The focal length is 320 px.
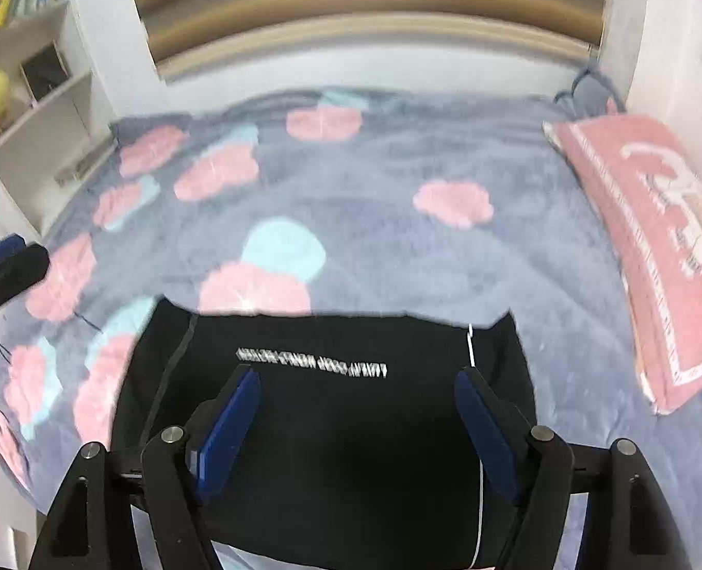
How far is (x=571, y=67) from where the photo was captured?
0.51 meters

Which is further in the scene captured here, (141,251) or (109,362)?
(141,251)

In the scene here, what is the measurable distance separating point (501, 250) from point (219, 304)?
1.330ft

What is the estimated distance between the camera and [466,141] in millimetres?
551

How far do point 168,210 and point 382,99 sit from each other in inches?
20.92

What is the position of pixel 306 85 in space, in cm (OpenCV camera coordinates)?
(-12.0, -51.4, 69.1)

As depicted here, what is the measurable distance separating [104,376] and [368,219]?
457mm

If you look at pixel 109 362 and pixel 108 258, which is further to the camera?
pixel 108 258

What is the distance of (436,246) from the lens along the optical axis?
428mm

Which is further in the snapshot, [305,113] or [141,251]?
[305,113]

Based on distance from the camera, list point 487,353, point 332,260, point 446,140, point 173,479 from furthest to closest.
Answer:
point 446,140 → point 332,260 → point 487,353 → point 173,479

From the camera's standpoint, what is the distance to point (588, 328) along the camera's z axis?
36.3 cm

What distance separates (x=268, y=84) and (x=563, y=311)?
832 mm

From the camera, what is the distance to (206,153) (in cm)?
62.5

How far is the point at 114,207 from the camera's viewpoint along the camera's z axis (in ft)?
1.89

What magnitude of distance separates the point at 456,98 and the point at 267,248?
55.8cm

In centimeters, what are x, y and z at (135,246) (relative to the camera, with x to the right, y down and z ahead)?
(-39.7, -7.0, 47.9)

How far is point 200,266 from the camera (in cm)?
43.4

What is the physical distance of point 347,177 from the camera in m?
0.52

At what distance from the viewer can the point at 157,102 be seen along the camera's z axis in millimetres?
711

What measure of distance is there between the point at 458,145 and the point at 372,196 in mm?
226

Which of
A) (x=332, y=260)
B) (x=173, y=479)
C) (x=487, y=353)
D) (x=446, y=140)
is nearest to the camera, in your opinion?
(x=173, y=479)

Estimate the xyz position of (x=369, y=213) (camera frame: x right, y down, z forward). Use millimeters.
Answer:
(27, -107, 465)
